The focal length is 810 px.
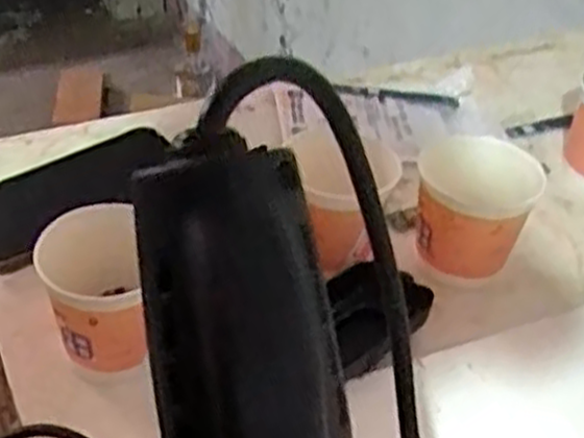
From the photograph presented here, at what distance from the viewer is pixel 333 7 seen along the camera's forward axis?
147.1 centimetres

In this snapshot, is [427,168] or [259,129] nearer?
[427,168]

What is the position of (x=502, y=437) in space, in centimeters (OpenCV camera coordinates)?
(10.2, 10.7, 40.6)

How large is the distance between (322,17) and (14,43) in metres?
0.904

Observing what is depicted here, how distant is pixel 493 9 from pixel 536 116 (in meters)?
0.478

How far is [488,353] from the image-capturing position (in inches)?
17.59

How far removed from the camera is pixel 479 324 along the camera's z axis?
0.476 metres

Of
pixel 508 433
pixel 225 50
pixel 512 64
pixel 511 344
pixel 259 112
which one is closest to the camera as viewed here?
pixel 508 433

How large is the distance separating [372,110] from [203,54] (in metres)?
1.274

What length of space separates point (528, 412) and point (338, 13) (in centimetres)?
113.8

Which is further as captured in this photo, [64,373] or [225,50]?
[225,50]

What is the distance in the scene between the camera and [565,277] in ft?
1.691

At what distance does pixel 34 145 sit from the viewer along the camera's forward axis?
1.892 ft

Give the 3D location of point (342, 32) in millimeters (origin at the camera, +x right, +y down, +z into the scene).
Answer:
(87, -326, 1437)

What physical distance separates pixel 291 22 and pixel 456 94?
967mm

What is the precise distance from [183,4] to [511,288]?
1.741m

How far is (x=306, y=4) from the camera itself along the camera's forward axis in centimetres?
151.2

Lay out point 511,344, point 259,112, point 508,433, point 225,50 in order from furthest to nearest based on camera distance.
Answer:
1. point 225,50
2. point 259,112
3. point 511,344
4. point 508,433

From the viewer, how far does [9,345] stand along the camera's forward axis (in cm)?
43.6

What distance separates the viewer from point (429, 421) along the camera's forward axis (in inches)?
15.89

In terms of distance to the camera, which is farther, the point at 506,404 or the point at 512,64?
the point at 512,64

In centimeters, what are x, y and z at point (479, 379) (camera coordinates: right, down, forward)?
(9.7, 8.3, 43.2)

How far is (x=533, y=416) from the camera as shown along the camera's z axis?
0.420 metres
